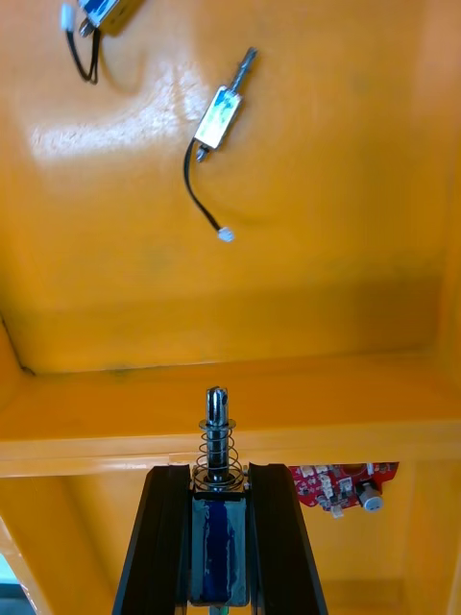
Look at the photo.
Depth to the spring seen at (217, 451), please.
10 cm
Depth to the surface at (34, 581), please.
29 cm
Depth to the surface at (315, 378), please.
25 cm
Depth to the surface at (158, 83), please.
21 cm
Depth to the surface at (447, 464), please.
26 cm
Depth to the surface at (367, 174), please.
22 cm
